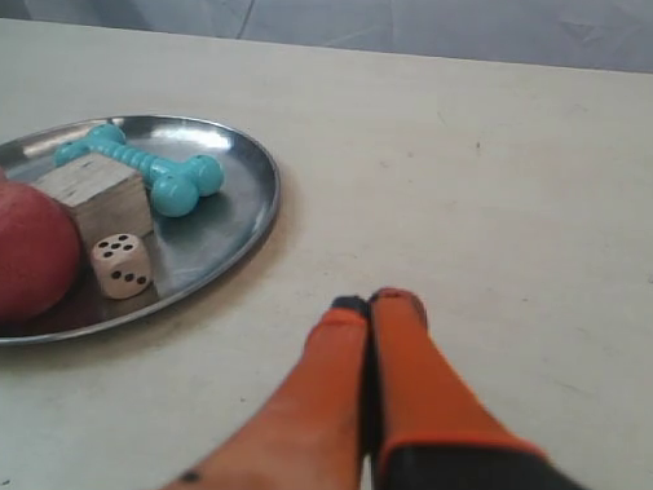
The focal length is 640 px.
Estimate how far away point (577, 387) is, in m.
0.322
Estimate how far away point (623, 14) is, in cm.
70.1
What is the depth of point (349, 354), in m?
0.093
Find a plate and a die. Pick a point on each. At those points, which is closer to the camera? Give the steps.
Plate: pixel (195, 247), depth ≈ 42.7 cm
Die: pixel (120, 260), depth ≈ 37.5 cm
Depths: 37.5 < 42.7
Answer: die
